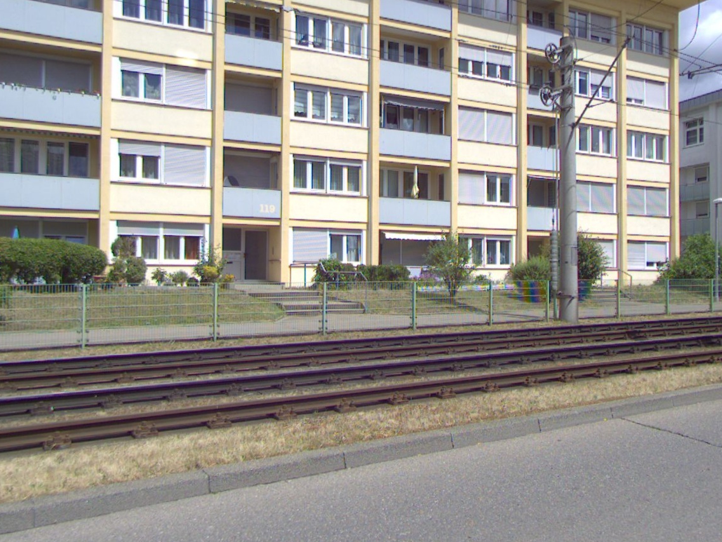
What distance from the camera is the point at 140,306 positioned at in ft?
49.6

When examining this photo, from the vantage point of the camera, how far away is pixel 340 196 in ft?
79.2

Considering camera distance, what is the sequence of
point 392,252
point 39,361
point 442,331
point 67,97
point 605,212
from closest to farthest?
point 39,361, point 442,331, point 67,97, point 392,252, point 605,212

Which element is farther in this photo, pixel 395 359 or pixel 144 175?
pixel 144 175

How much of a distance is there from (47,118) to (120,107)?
2277 mm

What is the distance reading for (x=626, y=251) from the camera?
31.7 meters

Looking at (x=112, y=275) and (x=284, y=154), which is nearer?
(x=112, y=275)

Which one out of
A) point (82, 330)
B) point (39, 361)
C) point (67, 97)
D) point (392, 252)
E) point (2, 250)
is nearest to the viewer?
point (39, 361)

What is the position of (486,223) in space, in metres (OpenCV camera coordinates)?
(5.45, -1.98, 27.45)

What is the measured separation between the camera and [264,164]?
23678 millimetres

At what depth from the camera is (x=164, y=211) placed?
69.2 ft

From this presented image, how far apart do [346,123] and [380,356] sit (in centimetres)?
1629

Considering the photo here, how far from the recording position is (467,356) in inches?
407

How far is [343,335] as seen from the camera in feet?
41.2

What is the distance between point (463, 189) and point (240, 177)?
9.70 metres

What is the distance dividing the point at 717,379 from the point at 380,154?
61.4 ft

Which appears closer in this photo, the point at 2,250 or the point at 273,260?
the point at 2,250

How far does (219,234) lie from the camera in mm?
22169

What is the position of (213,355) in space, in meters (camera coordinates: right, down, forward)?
(-2.26, 1.24, 9.46)

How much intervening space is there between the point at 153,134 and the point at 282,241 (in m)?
5.71

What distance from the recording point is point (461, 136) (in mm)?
26778

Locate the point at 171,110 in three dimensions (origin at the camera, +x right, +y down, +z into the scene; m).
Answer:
(-6.55, -5.28, 21.10)

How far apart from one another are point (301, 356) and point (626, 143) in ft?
88.5
